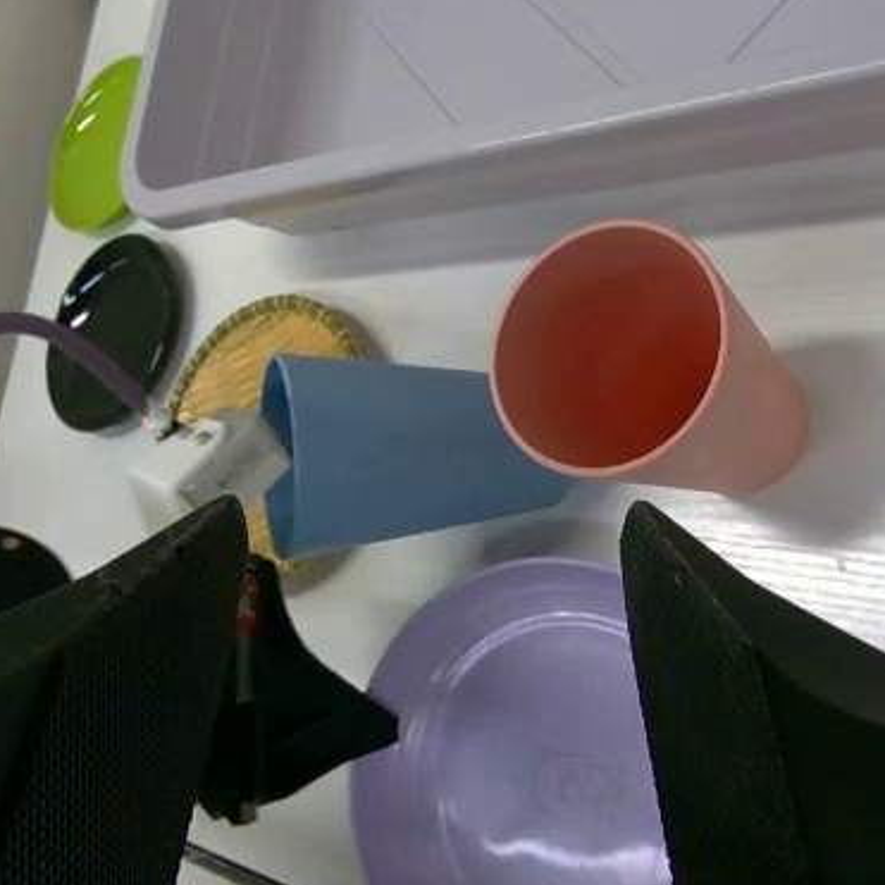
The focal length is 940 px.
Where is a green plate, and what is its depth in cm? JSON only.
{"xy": [89, 151], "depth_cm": 77.5}
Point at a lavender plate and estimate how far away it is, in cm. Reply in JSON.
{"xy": [506, 819], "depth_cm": 41.5}
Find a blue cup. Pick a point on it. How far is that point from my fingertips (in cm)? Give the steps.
Where the fingertips would meet: pixel (430, 521), depth: about 14.9 cm
Blue cup: pixel (401, 449), depth: about 37.5 cm
Ahead = object depth - fingertip depth = 37.5 - 14.9 = 22.6 cm
Right of the fingertips: about -2.0 cm
Down from the fingertips: about 0.0 cm
Distance = sqrt(ahead^2 + right^2 + down^2) = sqrt(22.6^2 + (-2.0)^2 + 0.0^2) = 22.7 cm
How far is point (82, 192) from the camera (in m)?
0.77
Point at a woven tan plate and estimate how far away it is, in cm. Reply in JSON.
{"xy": [225, 370], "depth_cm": 59.8}
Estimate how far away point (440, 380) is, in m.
0.40
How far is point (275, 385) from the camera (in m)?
0.38
